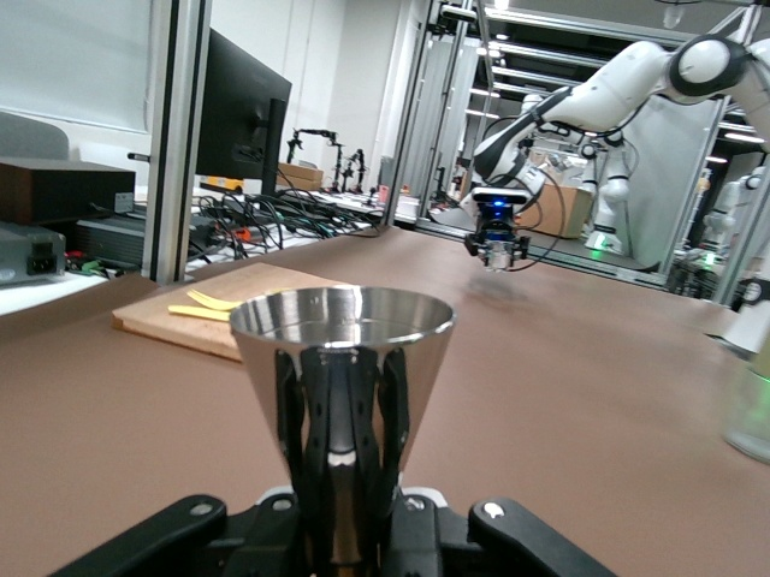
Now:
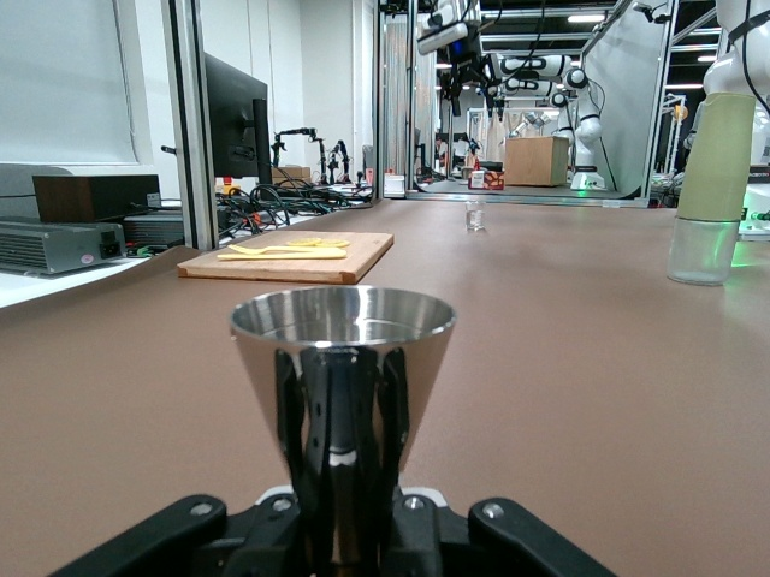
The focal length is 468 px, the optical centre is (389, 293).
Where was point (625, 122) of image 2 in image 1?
[653, 189]
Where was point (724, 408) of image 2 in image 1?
out of view
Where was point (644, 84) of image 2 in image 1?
[681, 155]
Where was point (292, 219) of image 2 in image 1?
[286, 241]
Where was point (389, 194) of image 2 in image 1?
[399, 217]
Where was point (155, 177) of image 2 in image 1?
[132, 174]
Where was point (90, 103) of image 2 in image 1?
[107, 61]
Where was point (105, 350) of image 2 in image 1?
out of view
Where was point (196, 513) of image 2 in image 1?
on the gripper
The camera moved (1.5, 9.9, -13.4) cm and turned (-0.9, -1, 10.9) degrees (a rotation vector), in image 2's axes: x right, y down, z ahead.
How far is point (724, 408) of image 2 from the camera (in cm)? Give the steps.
Same point in image 1: out of view, so can't triangulate
Estimated depth ~ 29.2 cm
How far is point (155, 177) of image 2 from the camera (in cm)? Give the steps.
Same point in image 1: (132, 174)
Lens distortion: small
Without the rotation = (132, 174) rotated by (0.9, 1, -10.9) degrees = (123, 217)
Shift in y = 217 - 177 = 40 px
Pixels from centre = 217 - 293 = -76 px
Depth = (focal length * move down - pixels from centre * move ahead) / shift = (468 * 9.9 - (-76) * (-13.4)) / 40 = (4633.2 - 1018.4) / 40 = 3614.8 / 40 = 90.4 cm
